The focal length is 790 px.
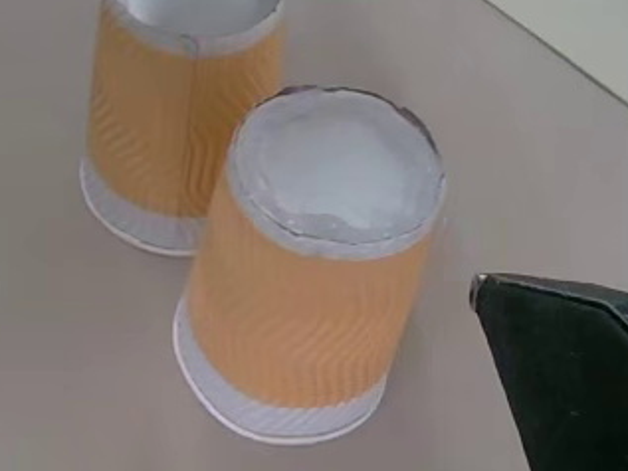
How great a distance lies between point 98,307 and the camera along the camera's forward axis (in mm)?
260

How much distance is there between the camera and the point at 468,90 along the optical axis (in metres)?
0.38

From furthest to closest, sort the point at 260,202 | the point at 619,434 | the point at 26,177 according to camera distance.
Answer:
the point at 26,177
the point at 260,202
the point at 619,434

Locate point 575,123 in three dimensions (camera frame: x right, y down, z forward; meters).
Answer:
(0.116, -0.051, 0.379)

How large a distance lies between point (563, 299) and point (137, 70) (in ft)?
0.53

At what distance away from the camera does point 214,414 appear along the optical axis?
0.24 meters

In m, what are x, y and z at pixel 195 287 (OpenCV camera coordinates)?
(-0.035, 0.015, 0.226)

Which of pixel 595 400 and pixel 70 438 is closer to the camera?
pixel 595 400

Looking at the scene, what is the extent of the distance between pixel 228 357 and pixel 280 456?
0.04m

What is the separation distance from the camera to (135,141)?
0.24 metres

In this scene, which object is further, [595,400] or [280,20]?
[280,20]

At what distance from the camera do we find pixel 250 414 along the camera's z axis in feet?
0.76

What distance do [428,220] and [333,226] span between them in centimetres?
2.3

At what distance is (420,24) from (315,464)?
0.25 meters

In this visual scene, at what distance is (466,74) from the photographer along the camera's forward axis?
0.39 metres

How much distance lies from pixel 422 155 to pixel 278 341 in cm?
6.0

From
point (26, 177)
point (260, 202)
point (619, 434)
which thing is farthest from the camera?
point (26, 177)

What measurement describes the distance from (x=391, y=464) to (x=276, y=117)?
11.9cm

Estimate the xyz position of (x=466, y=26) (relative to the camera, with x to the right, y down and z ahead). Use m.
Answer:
(0.075, -0.106, 0.414)

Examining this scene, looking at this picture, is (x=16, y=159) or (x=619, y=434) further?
(x=16, y=159)

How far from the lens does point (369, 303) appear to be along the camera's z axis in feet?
0.65

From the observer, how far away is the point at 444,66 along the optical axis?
1.276 feet

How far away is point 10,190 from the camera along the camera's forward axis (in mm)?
282
